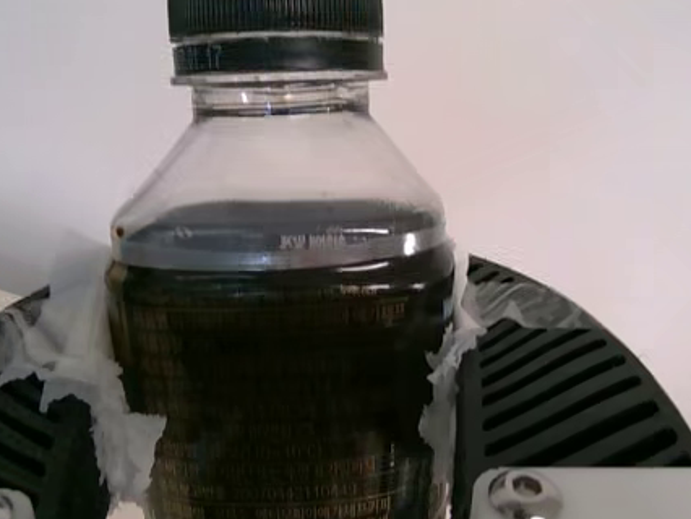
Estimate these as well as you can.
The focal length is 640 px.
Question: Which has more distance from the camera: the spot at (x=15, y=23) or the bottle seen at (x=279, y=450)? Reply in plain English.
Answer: Of the bottle seen at (x=279, y=450) and the spot at (x=15, y=23), the more remote from the camera is the spot at (x=15, y=23).

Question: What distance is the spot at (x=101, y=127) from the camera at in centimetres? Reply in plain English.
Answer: The spot at (x=101, y=127) has a depth from the camera of 46.3 cm.

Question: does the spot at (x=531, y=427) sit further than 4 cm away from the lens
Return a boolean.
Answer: True

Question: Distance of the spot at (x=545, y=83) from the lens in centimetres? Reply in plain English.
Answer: Measured from the camera, the spot at (x=545, y=83) is 49.1 cm away.

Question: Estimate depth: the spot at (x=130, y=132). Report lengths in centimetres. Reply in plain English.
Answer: From the lens, the spot at (x=130, y=132) is about 47.2 cm away.

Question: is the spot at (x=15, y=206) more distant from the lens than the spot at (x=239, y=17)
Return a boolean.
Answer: True

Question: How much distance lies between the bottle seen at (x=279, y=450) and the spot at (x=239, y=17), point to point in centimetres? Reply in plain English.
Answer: A string stretched from the bottle seen at (x=279, y=450) to the spot at (x=239, y=17) would measure 6.5 cm.

